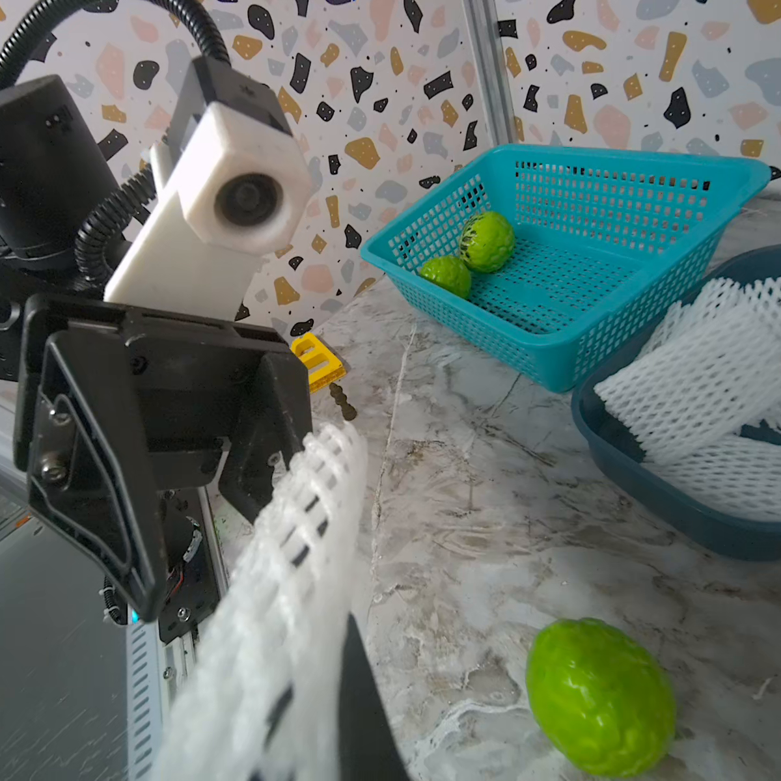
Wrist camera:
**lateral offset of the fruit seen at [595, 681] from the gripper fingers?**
14.3 centimeters to the right

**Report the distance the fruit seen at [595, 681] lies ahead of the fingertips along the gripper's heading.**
8.4 centimeters

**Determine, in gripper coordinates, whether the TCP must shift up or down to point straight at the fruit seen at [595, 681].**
down

